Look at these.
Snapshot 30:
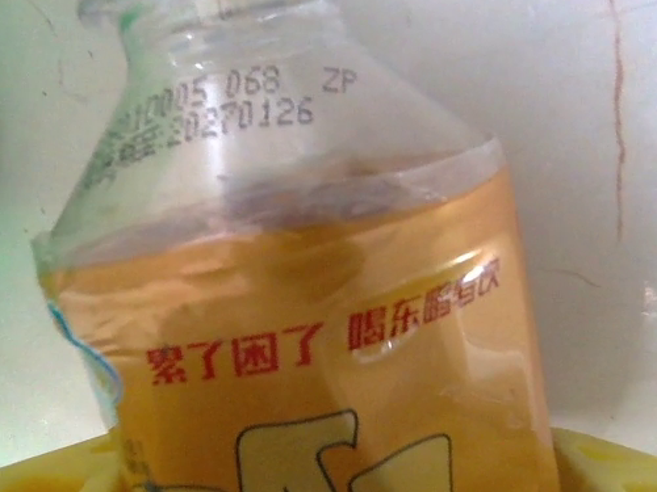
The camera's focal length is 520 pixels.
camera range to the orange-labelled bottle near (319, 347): 5.9 cm
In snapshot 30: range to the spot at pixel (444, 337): 6.2 cm
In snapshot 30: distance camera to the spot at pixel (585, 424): 9.9 cm
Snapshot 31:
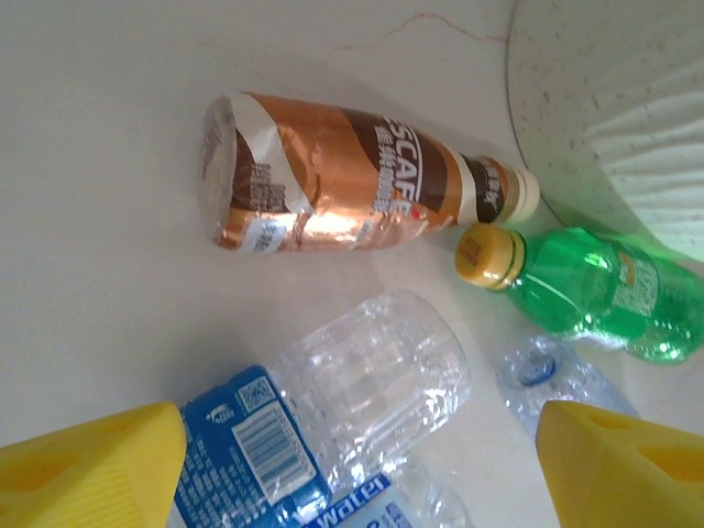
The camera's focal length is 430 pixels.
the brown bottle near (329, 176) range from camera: 15.0 cm
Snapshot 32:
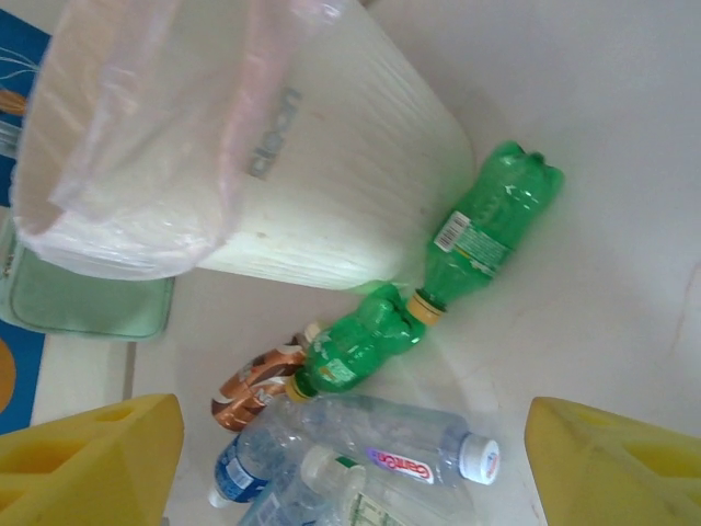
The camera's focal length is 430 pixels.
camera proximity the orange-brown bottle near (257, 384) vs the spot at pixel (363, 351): the spot at pixel (363, 351)
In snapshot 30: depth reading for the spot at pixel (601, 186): 8.4 cm
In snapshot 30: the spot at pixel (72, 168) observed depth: 10.9 cm
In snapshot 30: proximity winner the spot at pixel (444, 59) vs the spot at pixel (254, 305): the spot at pixel (254, 305)
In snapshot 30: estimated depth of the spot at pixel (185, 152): 6.8 cm
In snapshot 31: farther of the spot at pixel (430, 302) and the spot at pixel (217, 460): the spot at pixel (430, 302)
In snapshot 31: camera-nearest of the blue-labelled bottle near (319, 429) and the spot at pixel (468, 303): the blue-labelled bottle near (319, 429)
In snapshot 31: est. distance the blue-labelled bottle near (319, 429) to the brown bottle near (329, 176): 9.0 cm
